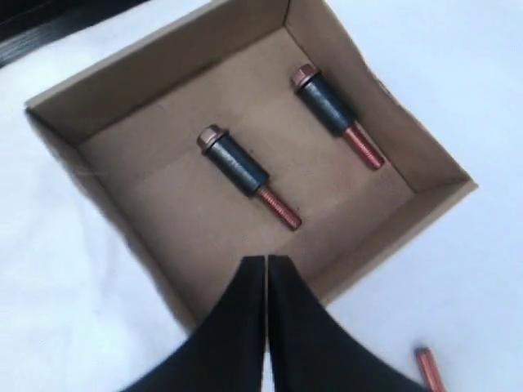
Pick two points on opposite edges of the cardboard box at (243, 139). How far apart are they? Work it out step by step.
True size ≈ 13.6 cm
Endpoints: (161, 30), (351, 283)
Apparent size = √((351 − 161)² + (283 − 30)²) = 316 px
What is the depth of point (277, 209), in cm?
20.6
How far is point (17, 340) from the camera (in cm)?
19.3
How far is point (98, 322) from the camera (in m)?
0.198
